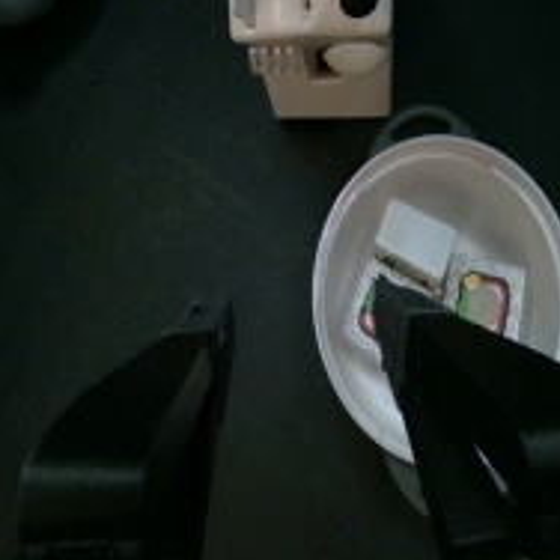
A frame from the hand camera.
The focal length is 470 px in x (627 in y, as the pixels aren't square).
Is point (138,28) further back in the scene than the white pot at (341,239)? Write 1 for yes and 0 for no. 1
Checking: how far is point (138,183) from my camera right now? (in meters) 0.371
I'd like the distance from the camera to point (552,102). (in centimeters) 32.0
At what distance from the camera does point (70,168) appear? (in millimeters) 387
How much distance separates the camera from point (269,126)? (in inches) 14.0
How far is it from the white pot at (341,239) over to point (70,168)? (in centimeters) 24.1
